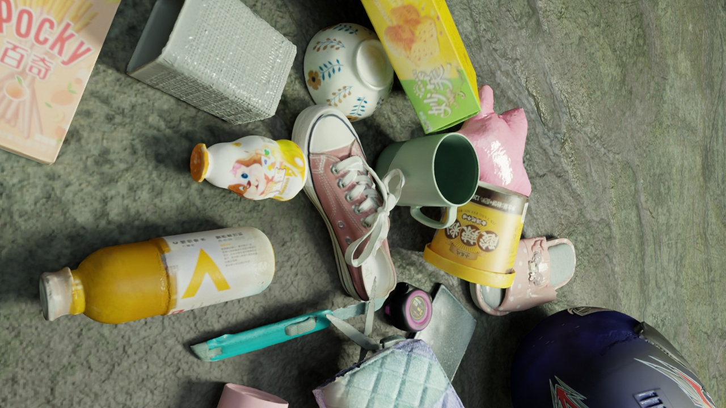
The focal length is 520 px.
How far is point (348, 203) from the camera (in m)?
0.534
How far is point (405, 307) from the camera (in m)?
0.640
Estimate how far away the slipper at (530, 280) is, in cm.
82.0
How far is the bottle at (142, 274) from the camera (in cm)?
45.4
